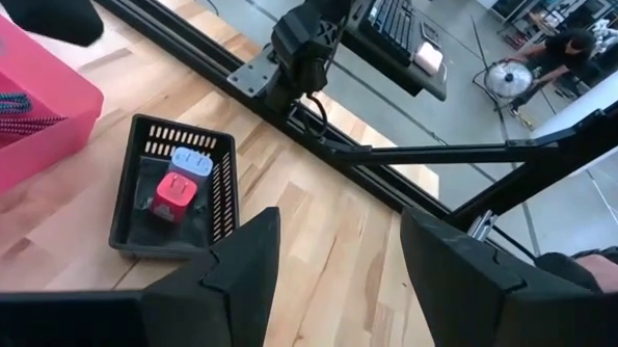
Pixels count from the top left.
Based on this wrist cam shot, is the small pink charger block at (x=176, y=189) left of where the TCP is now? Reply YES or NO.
YES

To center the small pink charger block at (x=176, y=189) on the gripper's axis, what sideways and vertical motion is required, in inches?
You'd move 5.9 in to the left and 3.4 in down.

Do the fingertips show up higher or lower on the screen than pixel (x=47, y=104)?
The fingertips are lower in the shot.

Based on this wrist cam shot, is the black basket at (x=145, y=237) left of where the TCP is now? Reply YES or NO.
YES

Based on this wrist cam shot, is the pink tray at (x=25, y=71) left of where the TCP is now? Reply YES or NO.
YES

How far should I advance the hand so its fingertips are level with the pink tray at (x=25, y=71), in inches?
About 10.6 in along the axis.

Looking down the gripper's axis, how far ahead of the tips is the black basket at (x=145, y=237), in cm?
Roughly 19.4 cm ahead of the tips.

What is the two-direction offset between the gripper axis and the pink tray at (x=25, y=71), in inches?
In gripper coordinates, pointing the fingers straight at the pink tray at (x=25, y=71) calls for a shift of 12.4 in to the left and 1.0 in up.

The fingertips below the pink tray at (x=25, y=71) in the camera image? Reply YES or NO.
YES.

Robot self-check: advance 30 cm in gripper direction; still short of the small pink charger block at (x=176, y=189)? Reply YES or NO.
NO

